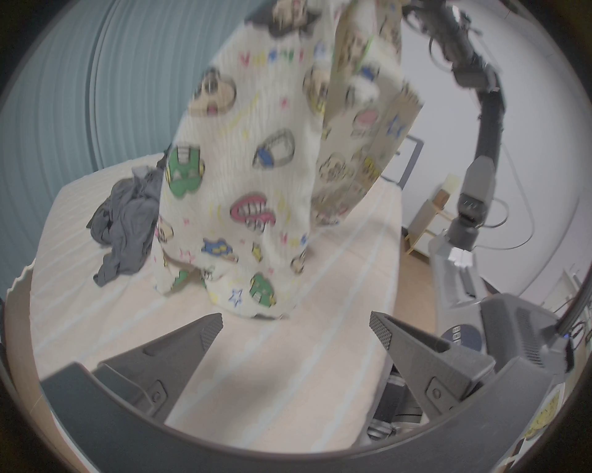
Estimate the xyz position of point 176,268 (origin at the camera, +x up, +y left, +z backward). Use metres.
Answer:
(-0.046, 0.167, -0.189)

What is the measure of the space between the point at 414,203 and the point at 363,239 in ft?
4.10

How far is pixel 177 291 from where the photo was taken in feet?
0.75

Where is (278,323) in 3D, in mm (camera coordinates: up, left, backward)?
(-137, 27, -231)

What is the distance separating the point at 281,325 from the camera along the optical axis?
229 mm

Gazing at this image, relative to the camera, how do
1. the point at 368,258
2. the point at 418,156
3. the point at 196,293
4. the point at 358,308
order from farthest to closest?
the point at 418,156
the point at 368,258
the point at 358,308
the point at 196,293

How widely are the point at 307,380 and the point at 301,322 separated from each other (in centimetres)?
8.9

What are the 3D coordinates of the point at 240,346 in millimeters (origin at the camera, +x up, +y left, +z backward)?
(-156, 77, -191)

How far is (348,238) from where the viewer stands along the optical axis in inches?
18.01

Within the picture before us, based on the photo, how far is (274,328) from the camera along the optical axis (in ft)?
0.73

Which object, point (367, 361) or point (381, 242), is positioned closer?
point (367, 361)

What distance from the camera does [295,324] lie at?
235 mm

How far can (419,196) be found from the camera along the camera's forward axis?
1.22 meters

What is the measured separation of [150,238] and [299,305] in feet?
1.04

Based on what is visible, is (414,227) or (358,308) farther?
(414,227)

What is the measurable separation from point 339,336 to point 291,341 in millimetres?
80

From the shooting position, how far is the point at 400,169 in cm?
117.3

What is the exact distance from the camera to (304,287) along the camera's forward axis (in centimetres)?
29.4

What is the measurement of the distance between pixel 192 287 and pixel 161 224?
0.15 m

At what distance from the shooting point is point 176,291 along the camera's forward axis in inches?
8.91

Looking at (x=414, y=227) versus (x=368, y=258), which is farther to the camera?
(x=414, y=227)

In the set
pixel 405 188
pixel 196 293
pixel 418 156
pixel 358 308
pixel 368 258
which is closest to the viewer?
pixel 196 293
